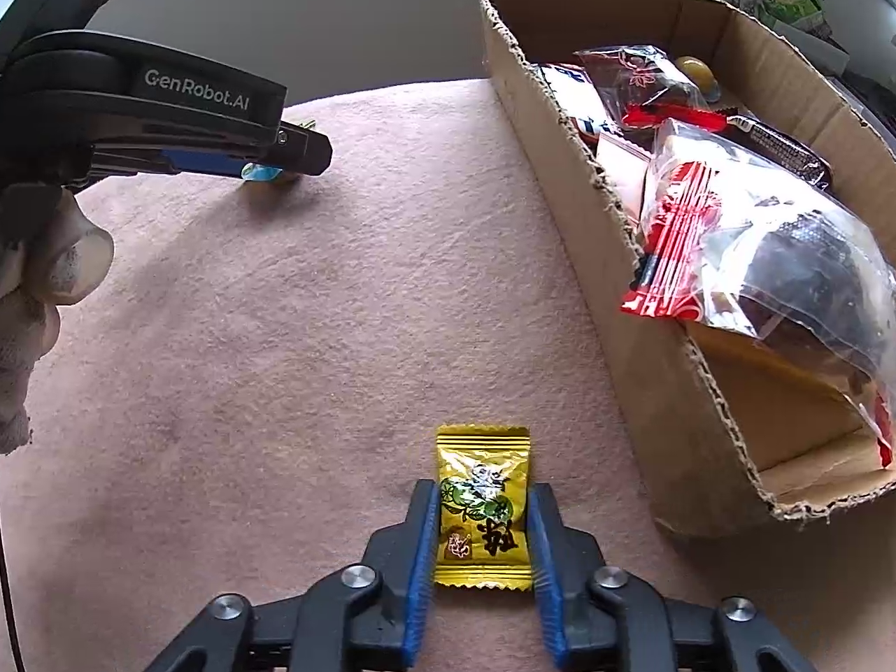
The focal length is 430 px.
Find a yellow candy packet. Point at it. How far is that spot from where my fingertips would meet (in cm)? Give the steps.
Where the fingertips would meet: at (480, 505), depth ≈ 12.9 cm
Yellow candy packet: at (484, 463), depth ≈ 12.3 cm
Ahead = object depth − fingertip depth = 12.3 − 12.9 = -0.6 cm
Right of the fingertips ≈ 0.1 cm
Down from the fingertips ≈ -1.4 cm
Straight-line distance = √(ahead² + right² + down²) = √((-0.6)² + 0.1² + (-1.4)²) = 1.5 cm
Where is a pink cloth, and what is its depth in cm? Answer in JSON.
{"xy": [239, 409], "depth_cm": 13.4}
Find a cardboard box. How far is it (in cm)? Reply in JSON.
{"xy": [737, 444], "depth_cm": 6.4}
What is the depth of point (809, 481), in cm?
9.4
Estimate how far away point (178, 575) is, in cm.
11.3
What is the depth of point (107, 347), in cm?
14.4
